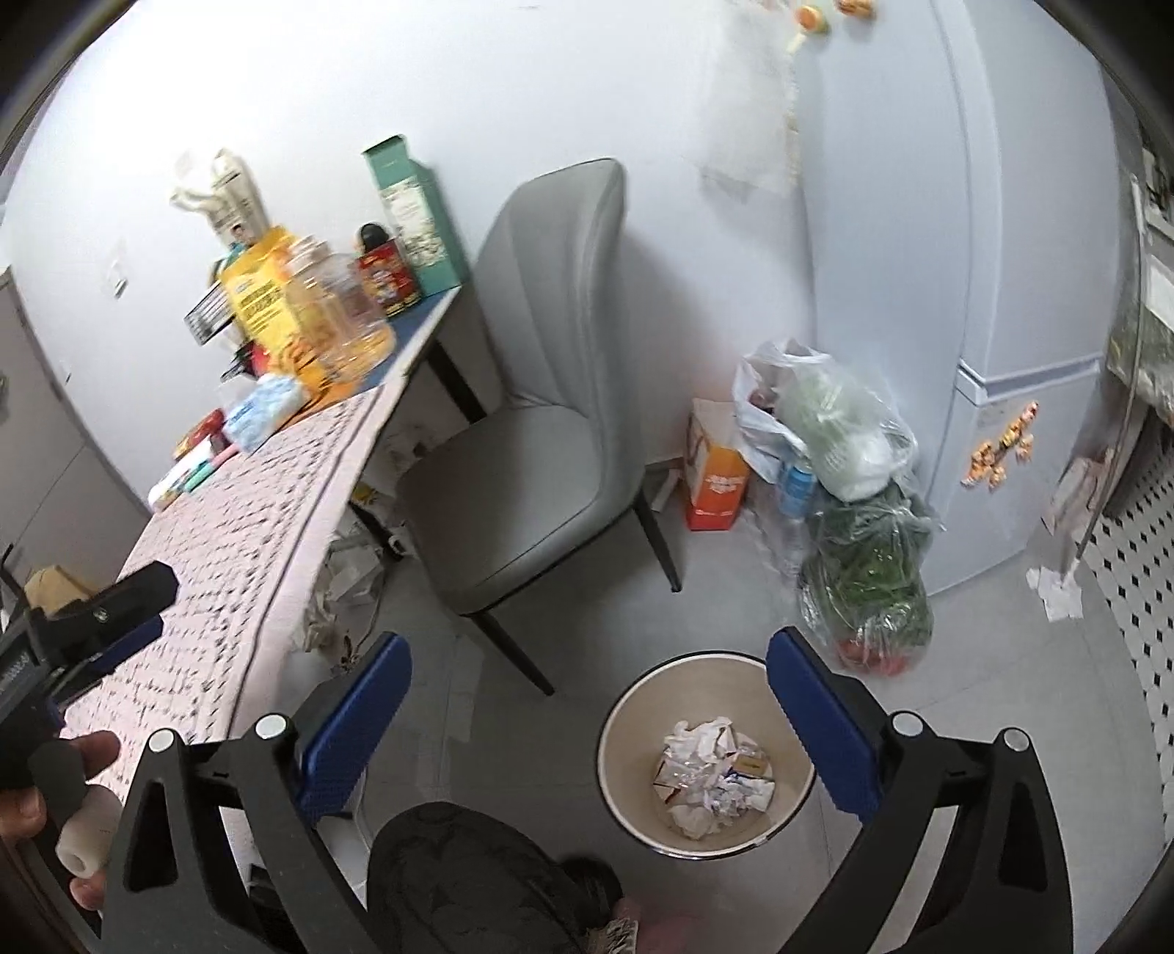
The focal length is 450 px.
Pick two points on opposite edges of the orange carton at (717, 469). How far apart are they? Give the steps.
Real size ≈ 31.7 cm
Endpoints: (717, 402), (717, 529)
Apparent size = 529 - 402 = 127 px
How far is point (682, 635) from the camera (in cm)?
97.2
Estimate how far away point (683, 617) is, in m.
1.001
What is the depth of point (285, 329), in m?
0.611
